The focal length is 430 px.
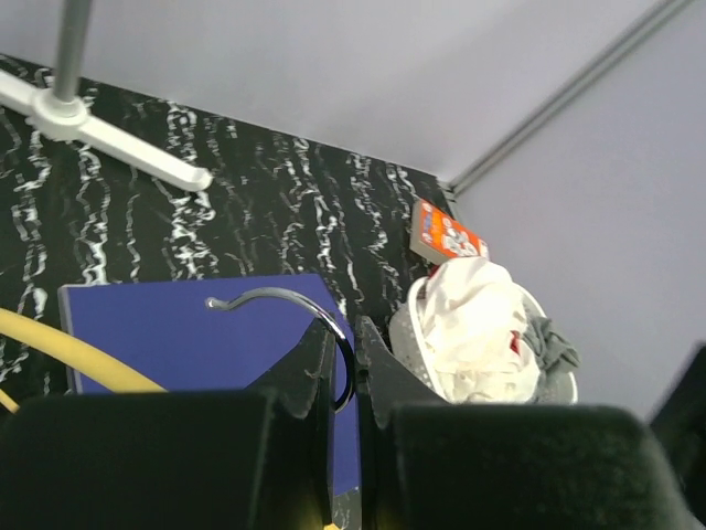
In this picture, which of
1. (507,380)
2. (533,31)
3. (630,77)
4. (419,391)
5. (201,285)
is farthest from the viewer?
(630,77)

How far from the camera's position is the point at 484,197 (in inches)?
40.42

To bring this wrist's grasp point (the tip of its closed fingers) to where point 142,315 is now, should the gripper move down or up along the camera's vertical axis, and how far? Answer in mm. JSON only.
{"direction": "down", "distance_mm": 29}

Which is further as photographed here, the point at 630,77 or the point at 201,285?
the point at 630,77

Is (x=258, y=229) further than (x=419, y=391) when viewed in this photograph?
Yes

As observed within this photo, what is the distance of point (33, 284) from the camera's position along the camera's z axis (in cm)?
42.3

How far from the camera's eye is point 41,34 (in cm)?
52.5

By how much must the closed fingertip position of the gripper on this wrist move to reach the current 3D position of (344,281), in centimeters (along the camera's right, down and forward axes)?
(-1.4, -0.1, 52.6)

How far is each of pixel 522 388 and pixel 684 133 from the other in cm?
52.6

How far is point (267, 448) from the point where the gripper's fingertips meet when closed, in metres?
0.111

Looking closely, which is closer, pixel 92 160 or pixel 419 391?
pixel 419 391

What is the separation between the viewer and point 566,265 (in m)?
0.866

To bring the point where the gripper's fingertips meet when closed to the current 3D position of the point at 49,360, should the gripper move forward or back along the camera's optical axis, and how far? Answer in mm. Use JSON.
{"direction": "forward", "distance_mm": 250}

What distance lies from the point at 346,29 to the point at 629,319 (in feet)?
2.271

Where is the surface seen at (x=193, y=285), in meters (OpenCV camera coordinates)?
(-0.188, 0.019, 0.502)

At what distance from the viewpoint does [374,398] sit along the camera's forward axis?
3.10 inches

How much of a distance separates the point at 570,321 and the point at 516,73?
1.615 ft

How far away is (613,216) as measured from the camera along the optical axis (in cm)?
80.2

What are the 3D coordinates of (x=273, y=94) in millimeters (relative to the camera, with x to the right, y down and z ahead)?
(-133, -283, 695)

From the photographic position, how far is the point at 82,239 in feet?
1.551

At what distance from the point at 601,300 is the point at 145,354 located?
2.563 ft

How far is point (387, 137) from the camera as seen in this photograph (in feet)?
2.845

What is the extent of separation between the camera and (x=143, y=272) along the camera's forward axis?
49.5 centimetres

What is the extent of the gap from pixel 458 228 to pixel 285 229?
411 mm

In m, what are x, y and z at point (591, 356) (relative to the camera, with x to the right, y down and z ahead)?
(0.455, 0.167, 0.818)

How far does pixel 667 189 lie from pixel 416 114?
1.519ft

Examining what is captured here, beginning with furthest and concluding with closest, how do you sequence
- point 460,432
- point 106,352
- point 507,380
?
point 507,380 > point 106,352 > point 460,432
